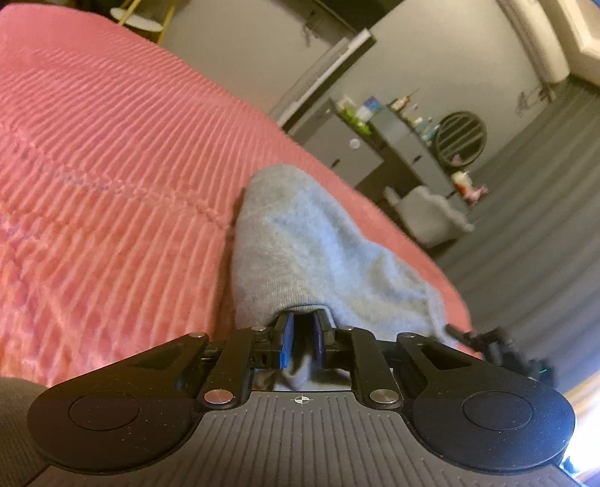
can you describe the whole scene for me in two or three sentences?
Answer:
this looks like a bedroom seen at a tilt, with a black gripper at the bottom reaching over a pinkish-red ribbed bedspread. behind the bed there's furniture with small items on top and a pale chair beside it. long grey curtains hang on the right.
what is distance of the grey dresser at pixel (375, 150) to the camera
No need to be exact.
Answer:
5 feet.
From this vantage point, how far off is pixel (482, 187)? No need to be exact.
Answer:
6 feet.
Estimate the true distance between the grey dresser at pixel (375, 150) and the pink ribbed bedspread at pixel (113, 150). No need to be exact.
Answer:
5 feet.
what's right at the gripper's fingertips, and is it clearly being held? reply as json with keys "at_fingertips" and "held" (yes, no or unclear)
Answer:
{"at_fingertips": "grey cloth", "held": "unclear"}
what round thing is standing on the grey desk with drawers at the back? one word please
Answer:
mirror
Distance of pixel (399, 136) from the lens? No need to be exact.
Answer:
4 feet.
